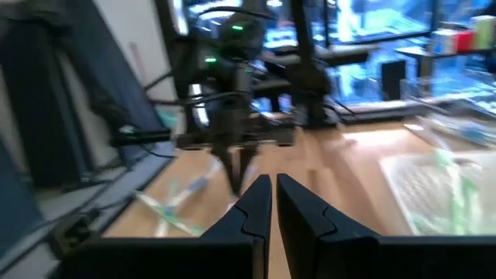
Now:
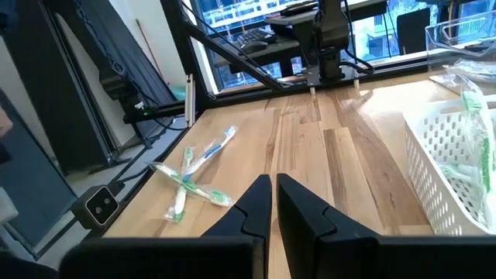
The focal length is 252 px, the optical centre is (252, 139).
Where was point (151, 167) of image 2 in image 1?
[132, 197]
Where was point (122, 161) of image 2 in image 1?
[99, 182]
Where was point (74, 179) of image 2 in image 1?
[44, 197]
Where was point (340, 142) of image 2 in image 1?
[324, 183]
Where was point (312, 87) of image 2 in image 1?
[298, 126]
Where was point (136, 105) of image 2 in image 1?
[123, 130]
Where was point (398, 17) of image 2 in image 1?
[380, 63]
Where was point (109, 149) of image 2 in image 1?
[86, 169]
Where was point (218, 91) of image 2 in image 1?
[209, 123]
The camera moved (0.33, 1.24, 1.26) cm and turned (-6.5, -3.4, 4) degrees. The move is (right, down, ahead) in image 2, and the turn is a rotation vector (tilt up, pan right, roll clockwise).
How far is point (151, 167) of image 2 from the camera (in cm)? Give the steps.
In image 1: (132, 197)
Lens distortion: small
With the camera's turn undone = (132, 197) rotated by (6.5, 3.4, -4) degrees = (155, 174)
Disparity in y = 174 - 167 = 7 px, too small to triangulate
Depth by eye ≈ 45.5 cm
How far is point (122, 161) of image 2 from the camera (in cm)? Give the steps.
In image 1: (99, 182)
Lens distortion: small
With the camera's turn undone = (99, 182) rotated by (6.5, 3.4, -4) degrees = (123, 162)
Disparity in x = 123 - 122 = 1 px, too small to triangulate
Depth by eye ≈ 245.1 cm
